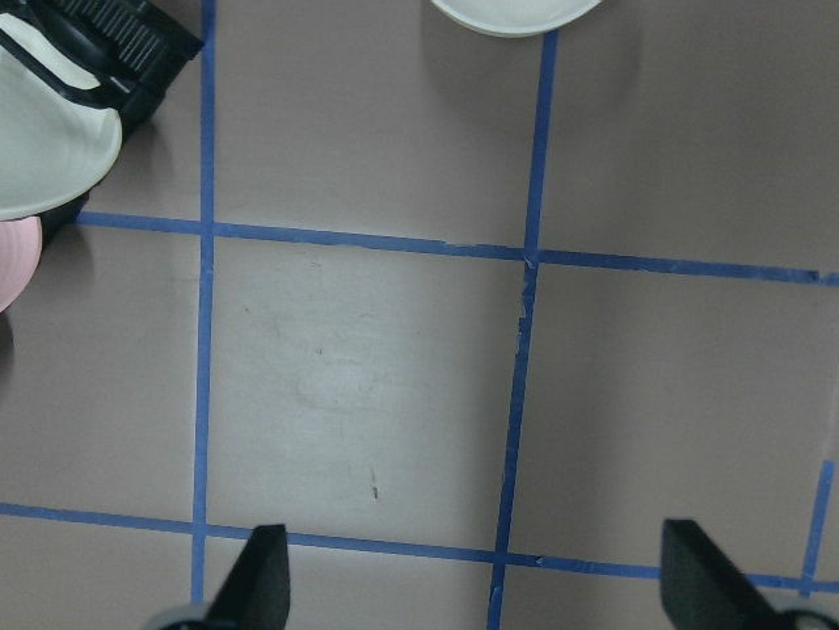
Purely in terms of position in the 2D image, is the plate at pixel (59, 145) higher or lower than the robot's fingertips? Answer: Higher.
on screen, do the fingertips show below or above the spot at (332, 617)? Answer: Above.
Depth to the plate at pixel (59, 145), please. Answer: 0.400 metres.
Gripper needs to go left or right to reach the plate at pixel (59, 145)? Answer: Left.
